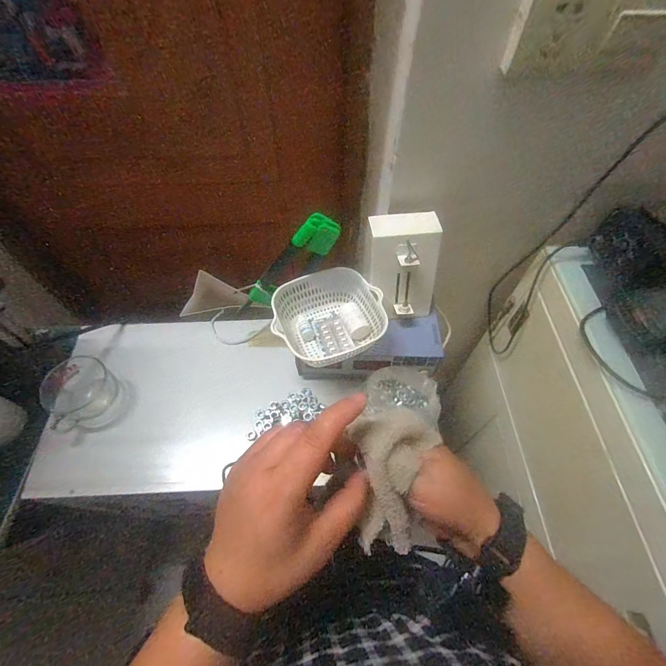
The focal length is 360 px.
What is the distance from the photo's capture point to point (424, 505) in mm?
254

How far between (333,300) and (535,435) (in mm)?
469

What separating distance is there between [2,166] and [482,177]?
36.73 inches

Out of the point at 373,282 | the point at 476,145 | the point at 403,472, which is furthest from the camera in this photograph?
the point at 476,145

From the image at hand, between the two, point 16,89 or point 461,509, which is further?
point 16,89

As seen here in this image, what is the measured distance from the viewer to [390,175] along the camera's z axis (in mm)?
560

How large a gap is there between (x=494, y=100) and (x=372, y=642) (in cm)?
82.6

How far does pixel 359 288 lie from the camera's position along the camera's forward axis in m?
0.625

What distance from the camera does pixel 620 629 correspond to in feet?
0.875

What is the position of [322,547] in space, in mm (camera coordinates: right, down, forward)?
(-7, 132, 222)

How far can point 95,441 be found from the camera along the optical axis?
2.090 feet

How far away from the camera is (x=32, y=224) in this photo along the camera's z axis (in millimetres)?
680

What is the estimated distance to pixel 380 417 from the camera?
0.871ft

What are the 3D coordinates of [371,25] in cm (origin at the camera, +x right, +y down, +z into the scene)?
(5.9, -47.6, 56.0)

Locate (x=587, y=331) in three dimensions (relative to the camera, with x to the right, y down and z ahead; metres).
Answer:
(0.396, -0.002, 0.564)

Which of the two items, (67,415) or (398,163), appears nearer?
(398,163)

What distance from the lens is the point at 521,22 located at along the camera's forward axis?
1.283ft

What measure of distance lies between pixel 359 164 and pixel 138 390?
0.632 metres

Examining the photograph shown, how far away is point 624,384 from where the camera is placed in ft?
1.638

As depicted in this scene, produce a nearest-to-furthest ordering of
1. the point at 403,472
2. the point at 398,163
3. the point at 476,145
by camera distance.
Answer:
1. the point at 403,472
2. the point at 398,163
3. the point at 476,145

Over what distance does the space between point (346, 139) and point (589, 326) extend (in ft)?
1.847

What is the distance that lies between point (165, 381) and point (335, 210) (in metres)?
0.528

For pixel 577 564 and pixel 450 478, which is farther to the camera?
pixel 577 564
